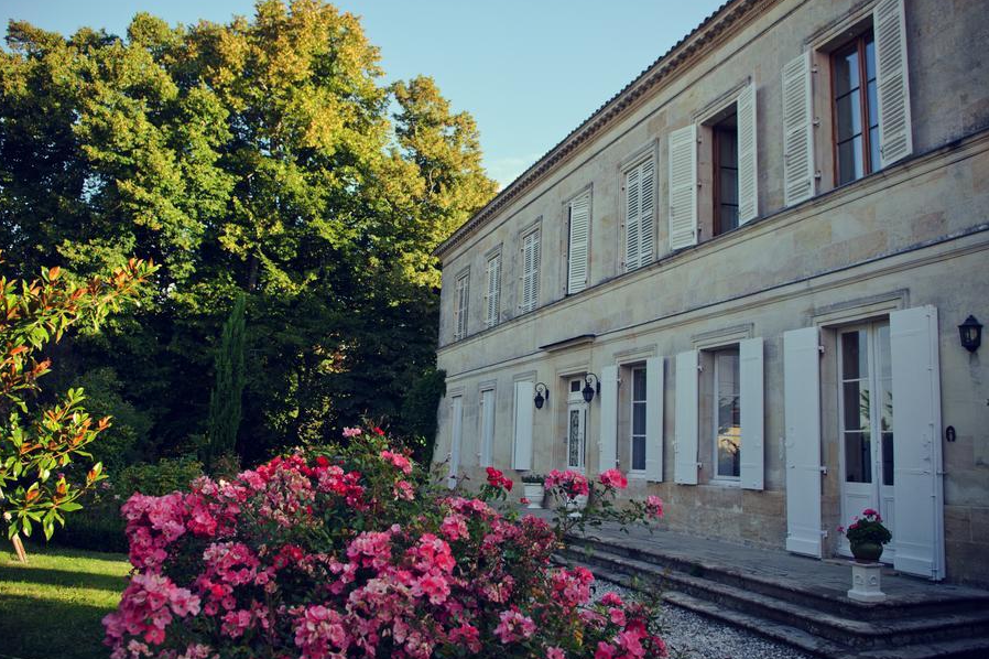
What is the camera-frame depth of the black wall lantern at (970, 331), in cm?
689.5
